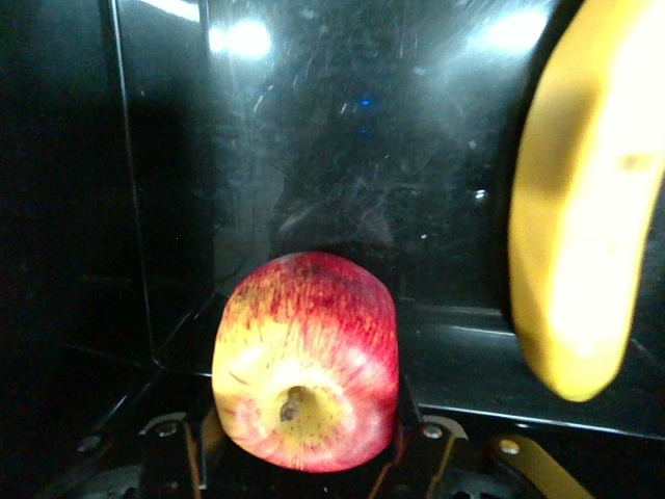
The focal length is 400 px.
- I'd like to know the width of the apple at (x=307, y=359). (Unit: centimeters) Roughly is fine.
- Just about 6 centimeters.
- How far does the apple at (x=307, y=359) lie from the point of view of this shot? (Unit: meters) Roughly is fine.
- The camera is 0.12 meters from the apple at (x=307, y=359).
